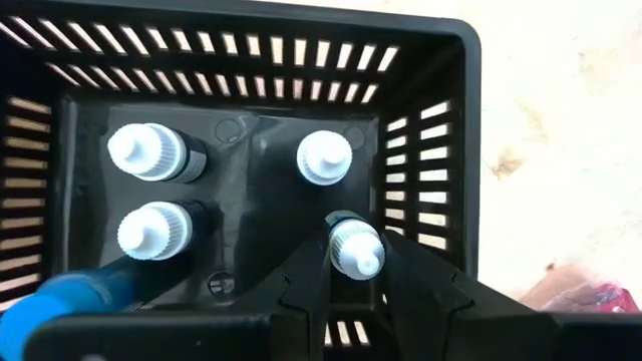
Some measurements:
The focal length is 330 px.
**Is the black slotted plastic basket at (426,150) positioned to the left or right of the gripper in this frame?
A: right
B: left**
A

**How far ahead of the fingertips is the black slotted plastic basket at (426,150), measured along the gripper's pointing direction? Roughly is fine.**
2 cm

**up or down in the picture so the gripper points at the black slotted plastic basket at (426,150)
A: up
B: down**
A

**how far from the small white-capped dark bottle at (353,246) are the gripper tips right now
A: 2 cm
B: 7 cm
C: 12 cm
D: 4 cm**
A

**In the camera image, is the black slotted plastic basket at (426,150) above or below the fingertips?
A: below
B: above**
B

